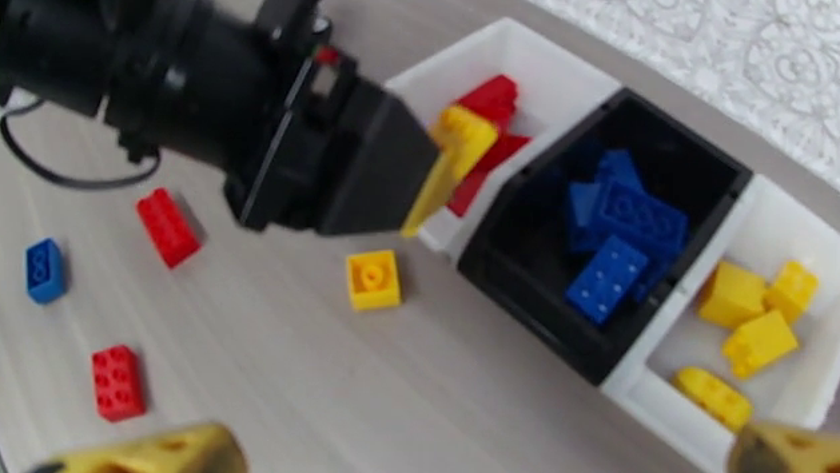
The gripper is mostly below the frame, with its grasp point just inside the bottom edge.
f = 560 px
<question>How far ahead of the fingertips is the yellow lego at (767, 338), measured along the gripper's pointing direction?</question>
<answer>194 millimeters or so.</answer>
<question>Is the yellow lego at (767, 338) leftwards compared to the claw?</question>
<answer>Nope.</answer>
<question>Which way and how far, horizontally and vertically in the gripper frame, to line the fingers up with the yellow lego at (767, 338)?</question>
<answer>The gripper should go 184 millimeters to the right and 157 millimeters down.</answer>
